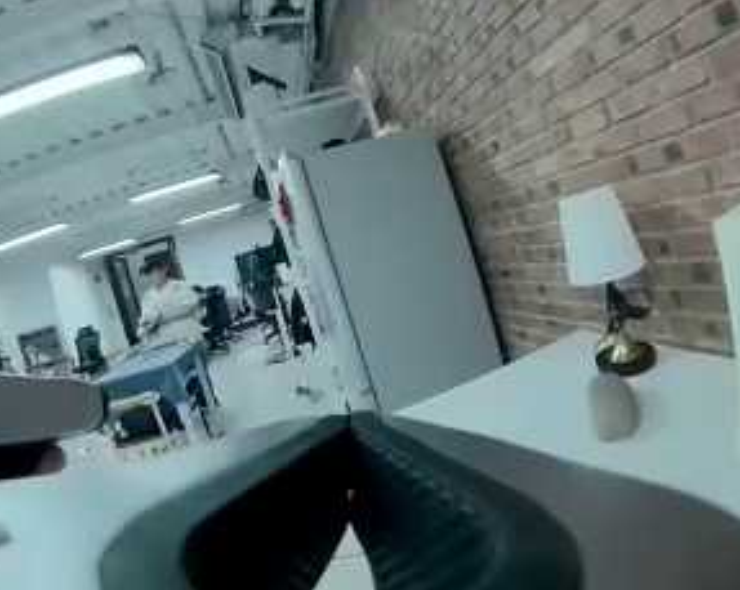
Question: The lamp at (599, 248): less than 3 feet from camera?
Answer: yes

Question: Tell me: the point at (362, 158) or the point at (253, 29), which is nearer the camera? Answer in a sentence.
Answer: Of the point at (362, 158) and the point at (253, 29), the camera is closer to the point at (362, 158).

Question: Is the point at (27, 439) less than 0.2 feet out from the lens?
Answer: no

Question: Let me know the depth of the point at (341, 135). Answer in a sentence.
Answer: The point at (341, 135) sits 7.7 feet from the camera.

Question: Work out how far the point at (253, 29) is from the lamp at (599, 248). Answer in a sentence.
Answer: The vector from the point at (253, 29) to the lamp at (599, 248) has a length of 8.1 feet.

